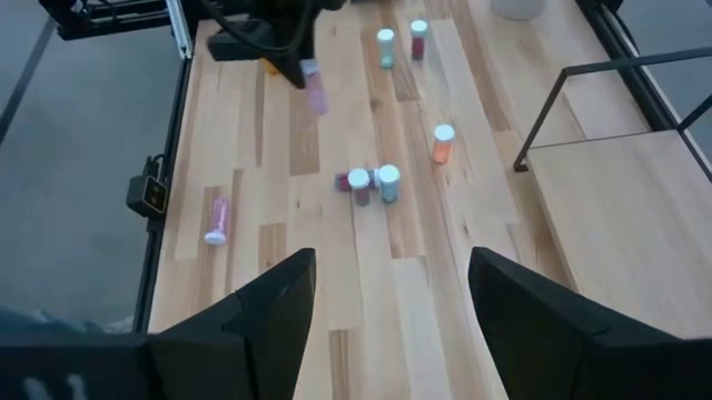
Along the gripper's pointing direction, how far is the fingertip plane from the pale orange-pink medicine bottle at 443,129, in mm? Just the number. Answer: 389
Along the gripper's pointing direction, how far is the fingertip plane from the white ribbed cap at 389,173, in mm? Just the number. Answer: 345
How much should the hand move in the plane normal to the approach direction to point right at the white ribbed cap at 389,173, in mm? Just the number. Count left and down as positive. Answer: -28, 71
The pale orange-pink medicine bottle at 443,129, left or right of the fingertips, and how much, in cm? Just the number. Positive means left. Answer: -10.1
